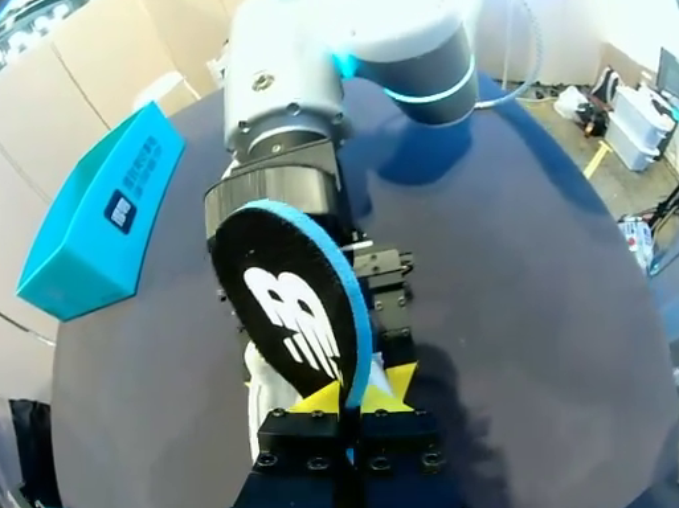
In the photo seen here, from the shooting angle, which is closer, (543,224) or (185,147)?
(543,224)

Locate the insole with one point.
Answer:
[294, 315]

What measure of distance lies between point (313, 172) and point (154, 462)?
1.098ft

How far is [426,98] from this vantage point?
21.7 cm

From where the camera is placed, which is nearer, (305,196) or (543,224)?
(305,196)

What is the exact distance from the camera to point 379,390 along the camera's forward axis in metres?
0.101

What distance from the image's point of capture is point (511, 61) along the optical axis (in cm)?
146.2

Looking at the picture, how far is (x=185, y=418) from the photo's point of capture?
21.6 centimetres

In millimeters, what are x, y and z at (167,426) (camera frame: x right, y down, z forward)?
(-187, 178, 214)

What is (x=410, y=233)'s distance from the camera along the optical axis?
0.876 ft

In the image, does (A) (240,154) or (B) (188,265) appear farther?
(B) (188,265)

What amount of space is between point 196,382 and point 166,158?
42.6 cm

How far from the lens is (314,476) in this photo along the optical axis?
0.192 feet

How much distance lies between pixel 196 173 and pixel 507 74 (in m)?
2.317

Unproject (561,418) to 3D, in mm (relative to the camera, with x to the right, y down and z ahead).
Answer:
(181, 131, 143)

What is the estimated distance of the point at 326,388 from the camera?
0.331ft

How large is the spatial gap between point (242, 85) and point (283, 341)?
169mm

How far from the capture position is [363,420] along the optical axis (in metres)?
0.080
